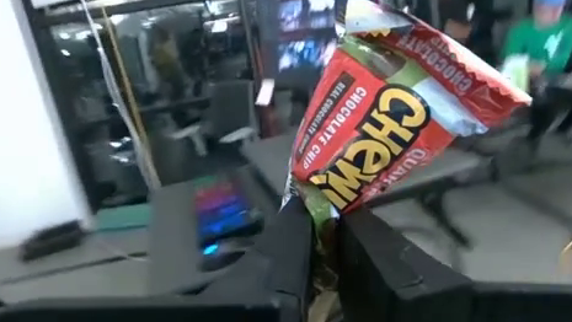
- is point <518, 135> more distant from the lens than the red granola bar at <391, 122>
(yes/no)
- Yes
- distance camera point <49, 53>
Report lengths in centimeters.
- 324.7 centimeters
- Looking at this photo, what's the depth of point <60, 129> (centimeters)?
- 320.0 centimeters
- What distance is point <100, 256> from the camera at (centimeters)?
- 271.7 centimeters
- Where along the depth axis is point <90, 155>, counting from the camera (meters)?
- 3.350 meters
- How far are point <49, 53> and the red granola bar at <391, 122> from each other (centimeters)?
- 384.9 centimeters
